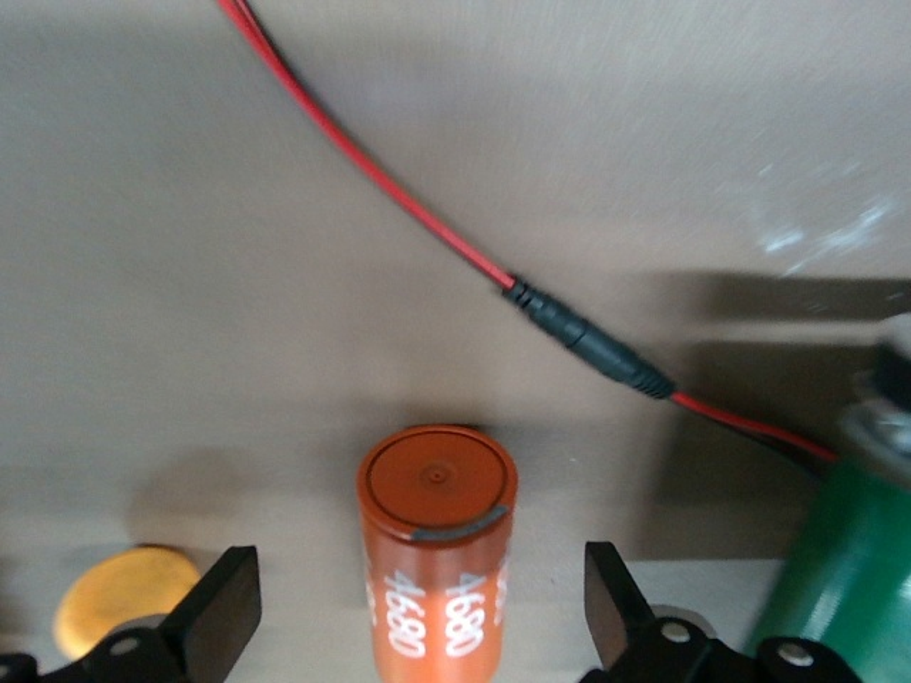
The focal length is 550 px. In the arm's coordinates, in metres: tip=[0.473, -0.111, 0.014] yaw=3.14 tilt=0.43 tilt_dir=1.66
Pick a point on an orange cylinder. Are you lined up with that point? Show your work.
Orange cylinder: at (434, 564)
Where the gripper would land: (425, 556)
Offset right in the image ~ 0.003 m
Offset up in the image ~ 0.018 m
Image right, in the arm's axes = (cos(yaw), sin(yaw)) = (cos(3.14), sin(3.14)) = (-1.000, 0.002)
Image up, in the arm's axes = (-sin(yaw), cos(yaw)) = (-0.002, -1.000)
Move = offset right * image right + offset up * image up = 0.003 * (-1.000, 0.002) + 0.018 * (-0.002, -1.000) = (-0.003, -0.018) m
New position = tip + move = (0.473, -0.111) + (-0.003, -0.018) = (0.470, -0.129) m
Length of the move = sqrt((-0.003)**2 + (-0.018)**2) = 0.018 m
Lined up (within 0.02 m)? 0.018 < 0.02, so yes
